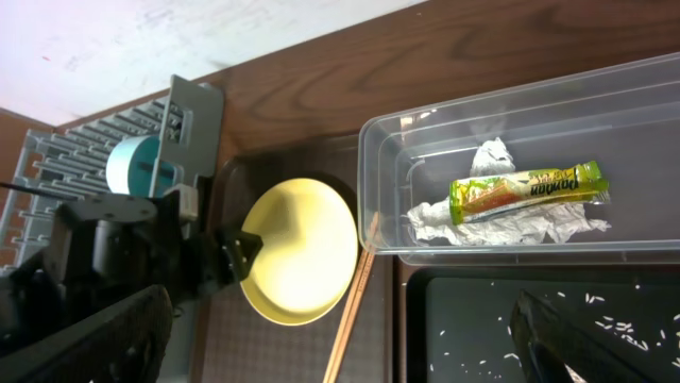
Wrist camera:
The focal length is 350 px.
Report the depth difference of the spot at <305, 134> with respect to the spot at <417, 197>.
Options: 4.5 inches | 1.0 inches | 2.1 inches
4.5 inches
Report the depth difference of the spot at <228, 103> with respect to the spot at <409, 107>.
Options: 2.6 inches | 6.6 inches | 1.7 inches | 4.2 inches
6.6 inches
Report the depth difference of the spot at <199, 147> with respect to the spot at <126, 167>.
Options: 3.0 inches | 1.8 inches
3.0 inches
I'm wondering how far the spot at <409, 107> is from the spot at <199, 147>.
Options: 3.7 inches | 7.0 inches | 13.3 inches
13.3 inches
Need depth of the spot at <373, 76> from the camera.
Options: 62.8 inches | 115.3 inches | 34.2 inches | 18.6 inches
18.6 inches
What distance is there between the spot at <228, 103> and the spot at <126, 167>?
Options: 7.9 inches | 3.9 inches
7.9 inches
